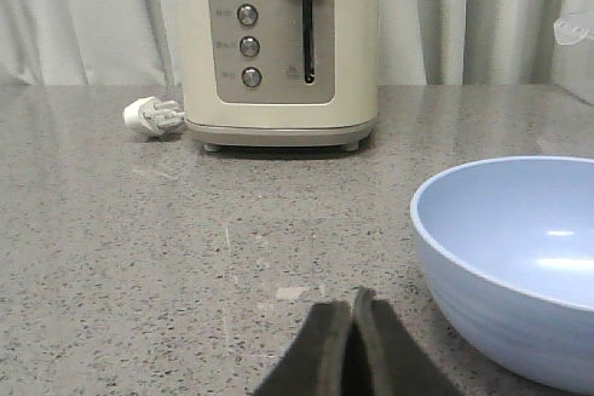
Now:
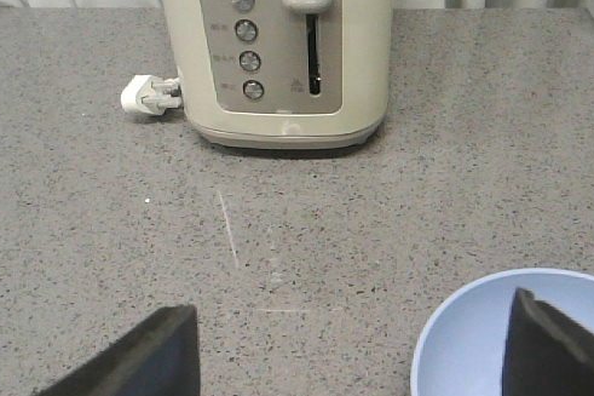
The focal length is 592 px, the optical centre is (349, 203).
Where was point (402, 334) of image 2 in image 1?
[400, 260]
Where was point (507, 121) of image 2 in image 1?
[492, 139]
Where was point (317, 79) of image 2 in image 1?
[311, 66]
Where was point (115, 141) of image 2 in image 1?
[113, 151]
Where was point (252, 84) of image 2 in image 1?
[250, 70]
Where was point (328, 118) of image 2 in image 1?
[321, 108]
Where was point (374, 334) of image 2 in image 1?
[371, 260]
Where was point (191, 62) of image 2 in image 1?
[194, 56]
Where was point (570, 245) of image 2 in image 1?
hidden
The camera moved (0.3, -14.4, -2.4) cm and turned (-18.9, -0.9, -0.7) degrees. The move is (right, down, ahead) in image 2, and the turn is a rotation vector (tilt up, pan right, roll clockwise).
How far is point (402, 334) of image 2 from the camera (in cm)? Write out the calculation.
In image 1: (400, 260)
Lens distortion: small
With the camera's turn undone = (400, 260) rotated by (18.9, 0.9, 0.7) degrees = (411, 63)
Parallax in y = 63 - 334 = -271 px
Pixels from centre = 63 - 203 = -140 px
Depth = (focal length * move down - pixels from centre * move ahead) / parallax = (592 * (-14.4) - (-140) * (-2.4)) / (-271) = (-8524.8 - 336) / (-271) = -8860.8 / (-271) = 32.7 cm
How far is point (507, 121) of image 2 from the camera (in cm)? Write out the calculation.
In image 1: (492, 139)
Lens distortion: small
With the camera's turn undone = (492, 139) rotated by (18.9, 0.9, 0.7) degrees = (519, -73)
Parallax in y = -73 - 121 = -194 px
Pixels from centre = -73 - 203 = -276 px
Depth = (focal length * move down - pixels from centre * move ahead) / parallax = (592 * (-14.4) - (-276) * (-2.4)) / (-194) = (-8524.8 - 662.4) / (-194) = -9187.2 / (-194) = 47.4 cm
